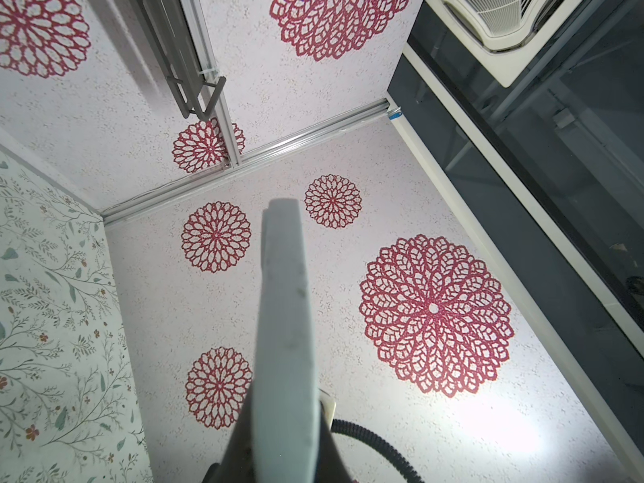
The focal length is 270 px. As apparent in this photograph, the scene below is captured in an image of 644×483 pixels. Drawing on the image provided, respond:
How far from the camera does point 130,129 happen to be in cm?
55.6

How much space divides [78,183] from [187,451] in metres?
0.667

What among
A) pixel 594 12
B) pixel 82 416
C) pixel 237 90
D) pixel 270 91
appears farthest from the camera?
pixel 594 12

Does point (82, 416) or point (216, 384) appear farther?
point (216, 384)

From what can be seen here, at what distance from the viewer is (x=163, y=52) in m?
0.387

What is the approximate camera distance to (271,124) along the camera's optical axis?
2.534 ft

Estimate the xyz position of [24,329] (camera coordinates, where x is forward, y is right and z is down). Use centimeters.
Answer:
(34.0, -44.4, 12.4)

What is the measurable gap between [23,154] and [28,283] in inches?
11.05

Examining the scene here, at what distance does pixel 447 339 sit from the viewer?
29.14 inches

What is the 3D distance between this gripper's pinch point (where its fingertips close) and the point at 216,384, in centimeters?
66.6

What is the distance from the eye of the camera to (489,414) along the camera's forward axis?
2.289 feet

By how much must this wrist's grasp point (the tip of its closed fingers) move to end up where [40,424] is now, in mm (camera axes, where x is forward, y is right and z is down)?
(226, -373, 190)

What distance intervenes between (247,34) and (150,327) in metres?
0.692

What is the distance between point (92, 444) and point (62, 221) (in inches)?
16.26

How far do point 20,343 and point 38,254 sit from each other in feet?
0.524

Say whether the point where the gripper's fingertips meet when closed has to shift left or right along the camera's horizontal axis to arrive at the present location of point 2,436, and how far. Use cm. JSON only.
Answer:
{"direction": "left", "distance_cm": 36.6}

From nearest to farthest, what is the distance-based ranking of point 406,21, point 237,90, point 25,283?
point 25,283 < point 237,90 < point 406,21

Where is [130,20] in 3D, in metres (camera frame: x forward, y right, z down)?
(0.404, -0.318, -0.346)

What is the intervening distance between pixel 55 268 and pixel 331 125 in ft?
2.626

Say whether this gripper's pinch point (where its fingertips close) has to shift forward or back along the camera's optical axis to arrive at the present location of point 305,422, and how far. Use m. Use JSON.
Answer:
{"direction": "back", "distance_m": 0.036}

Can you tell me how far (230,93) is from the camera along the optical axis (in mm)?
616

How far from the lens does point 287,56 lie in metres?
0.618

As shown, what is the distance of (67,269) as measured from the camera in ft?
1.551

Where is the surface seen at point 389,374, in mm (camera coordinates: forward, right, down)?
(698, 158, 305)

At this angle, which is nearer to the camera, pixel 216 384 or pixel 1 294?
pixel 1 294

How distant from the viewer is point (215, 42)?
0.505m
